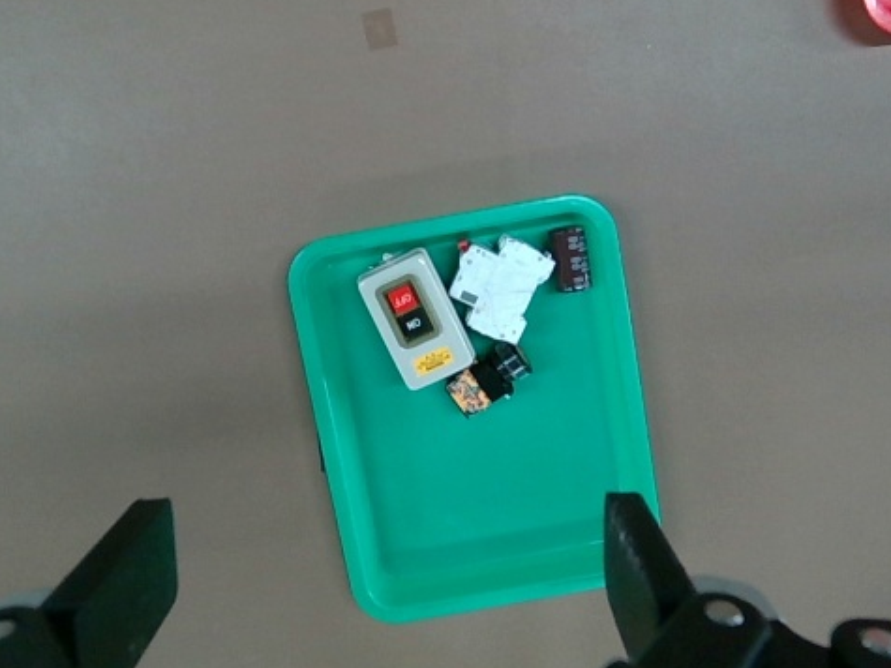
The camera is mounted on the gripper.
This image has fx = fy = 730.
How wide must the gripper open to fit around the green tray?
1. 16 cm
2. 27 cm
2. 27 cm

What's the camera's distance to the green tray?
1. 63 cm
2. 13 cm
3. 6 cm
4. 29 cm
1. 63 cm

